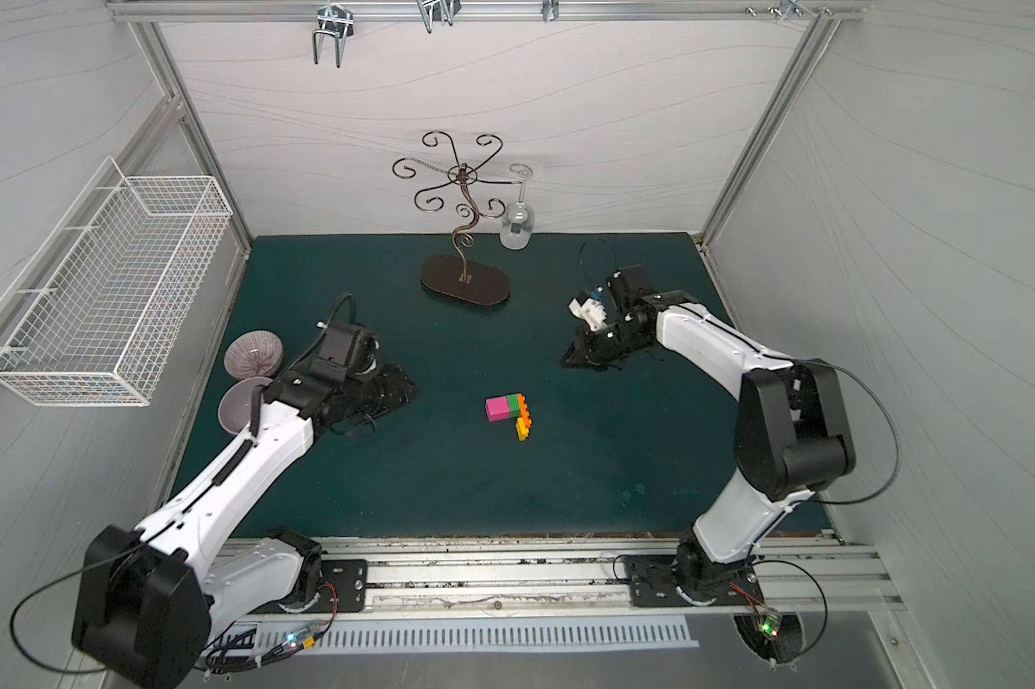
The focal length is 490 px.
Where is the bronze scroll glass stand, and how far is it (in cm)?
(454, 277), 112.9 cm
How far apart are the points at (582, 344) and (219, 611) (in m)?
0.60
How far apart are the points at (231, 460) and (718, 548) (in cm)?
60.7
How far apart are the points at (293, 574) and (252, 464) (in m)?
0.24
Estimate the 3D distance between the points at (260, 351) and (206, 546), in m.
0.62
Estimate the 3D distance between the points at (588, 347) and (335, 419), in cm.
43.3
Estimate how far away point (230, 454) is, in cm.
49.4
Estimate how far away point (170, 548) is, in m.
0.41
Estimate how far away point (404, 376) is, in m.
0.76
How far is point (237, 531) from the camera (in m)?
0.48
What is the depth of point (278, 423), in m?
0.53
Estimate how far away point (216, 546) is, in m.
0.44
